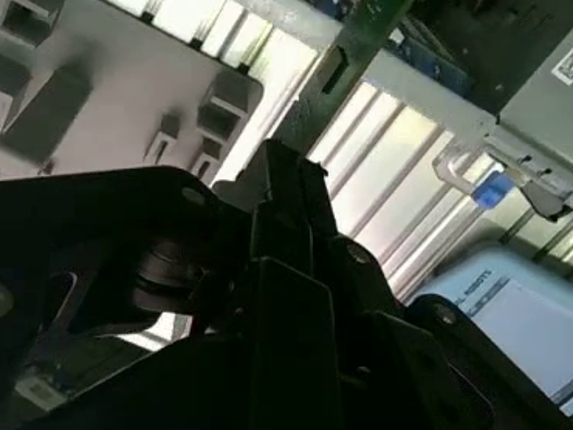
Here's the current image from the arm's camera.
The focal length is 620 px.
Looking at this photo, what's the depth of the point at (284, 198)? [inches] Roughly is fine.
Approximately 5 in.
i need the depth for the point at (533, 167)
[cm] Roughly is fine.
Approximately 32 cm.
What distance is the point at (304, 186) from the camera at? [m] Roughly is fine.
Approximately 0.15 m.
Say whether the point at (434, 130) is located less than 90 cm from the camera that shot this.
Yes.
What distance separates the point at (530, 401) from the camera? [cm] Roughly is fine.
Approximately 11 cm.
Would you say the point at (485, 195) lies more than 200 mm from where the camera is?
Yes.
